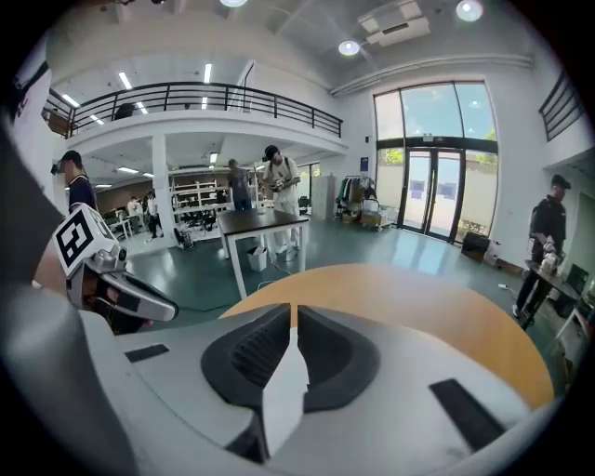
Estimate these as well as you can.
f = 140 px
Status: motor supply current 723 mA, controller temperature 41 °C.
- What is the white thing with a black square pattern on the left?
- It is a printed visual marker, like the ones cameras use for tracking.
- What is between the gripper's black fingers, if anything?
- A thin, pale, flat object
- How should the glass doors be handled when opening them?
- Gently, by the handle
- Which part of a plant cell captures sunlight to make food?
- The chloroplast
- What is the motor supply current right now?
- The motor supply current is 723 mA.
- The dark desk located at (261, 221) — depth? No need to be exact.
- around 128 cm
